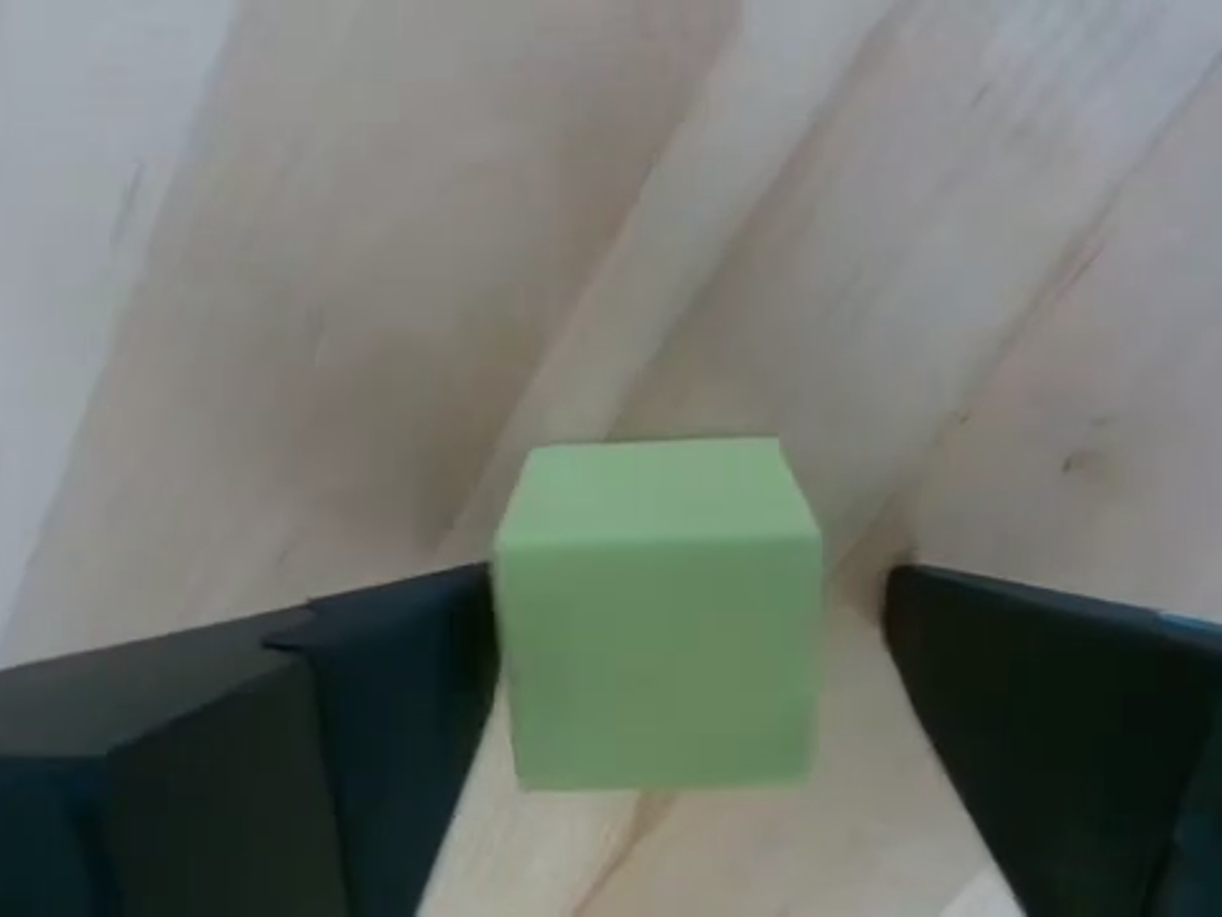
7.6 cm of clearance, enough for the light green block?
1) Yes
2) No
1)

